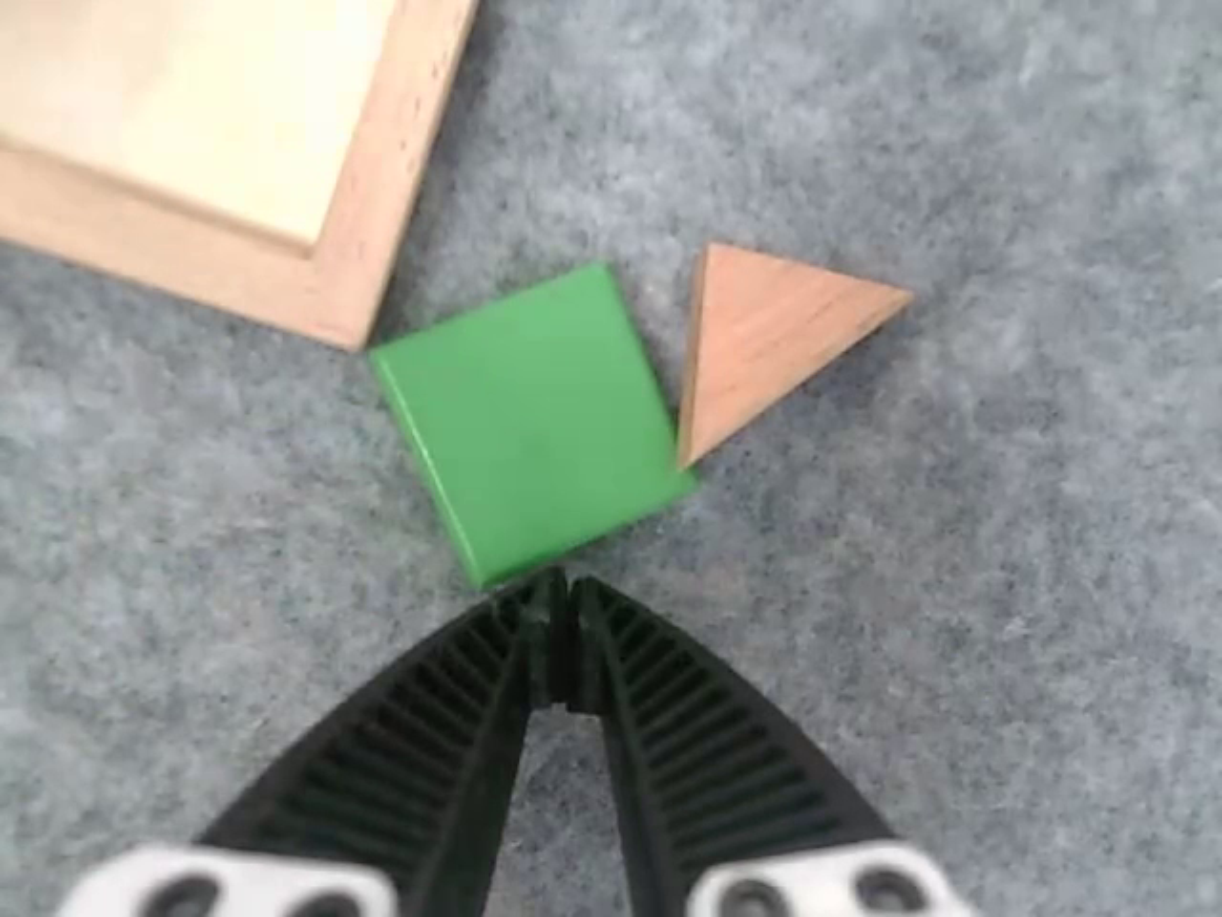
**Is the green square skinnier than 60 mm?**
Yep.

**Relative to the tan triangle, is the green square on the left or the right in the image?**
left

